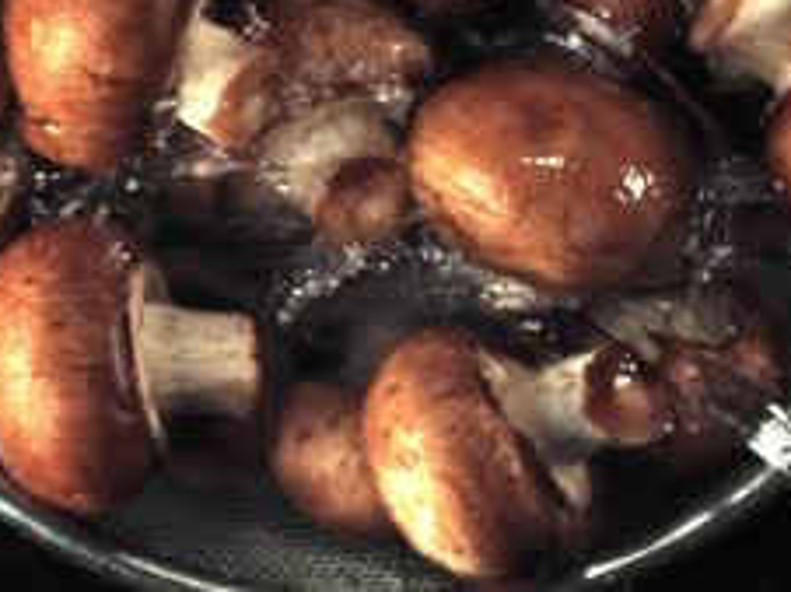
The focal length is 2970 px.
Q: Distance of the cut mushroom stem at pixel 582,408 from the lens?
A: 47.5 cm
